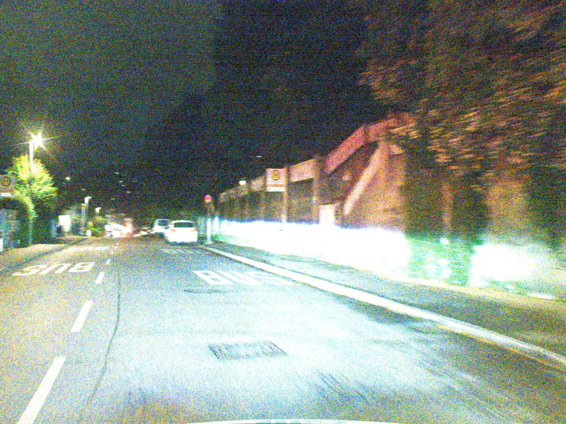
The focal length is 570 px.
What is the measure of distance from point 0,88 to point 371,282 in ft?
128

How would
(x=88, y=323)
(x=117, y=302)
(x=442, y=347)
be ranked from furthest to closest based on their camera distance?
(x=117, y=302), (x=88, y=323), (x=442, y=347)

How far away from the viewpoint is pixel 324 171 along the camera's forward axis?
20.7 m

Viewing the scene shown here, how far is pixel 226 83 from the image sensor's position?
33060 mm

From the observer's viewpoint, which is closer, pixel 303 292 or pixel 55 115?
pixel 303 292

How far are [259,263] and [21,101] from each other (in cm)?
3204

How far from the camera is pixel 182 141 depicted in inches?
2631

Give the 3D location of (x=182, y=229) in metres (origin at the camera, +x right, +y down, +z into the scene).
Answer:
(-6.31, 1.05, 35.71)

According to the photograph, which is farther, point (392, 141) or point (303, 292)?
point (392, 141)

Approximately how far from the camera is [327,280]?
13.9m

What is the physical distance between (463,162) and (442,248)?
8.06 ft

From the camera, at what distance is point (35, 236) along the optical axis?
35.2 metres

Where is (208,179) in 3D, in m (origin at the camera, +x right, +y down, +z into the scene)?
(-6.99, -2.88, 53.27)

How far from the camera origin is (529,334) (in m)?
7.13

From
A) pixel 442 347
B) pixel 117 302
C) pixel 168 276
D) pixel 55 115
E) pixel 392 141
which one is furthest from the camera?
pixel 55 115

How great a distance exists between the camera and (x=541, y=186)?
9975 millimetres

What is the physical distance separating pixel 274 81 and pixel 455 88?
46.3ft

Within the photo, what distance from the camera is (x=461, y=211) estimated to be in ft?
40.9

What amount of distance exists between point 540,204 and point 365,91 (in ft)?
41.8

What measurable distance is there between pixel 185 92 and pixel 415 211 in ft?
186

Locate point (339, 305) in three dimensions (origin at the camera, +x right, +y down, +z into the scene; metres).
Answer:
(1.02, 1.60, 10.32)

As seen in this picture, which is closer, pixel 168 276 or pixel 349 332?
pixel 349 332

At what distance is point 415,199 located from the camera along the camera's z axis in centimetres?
1381
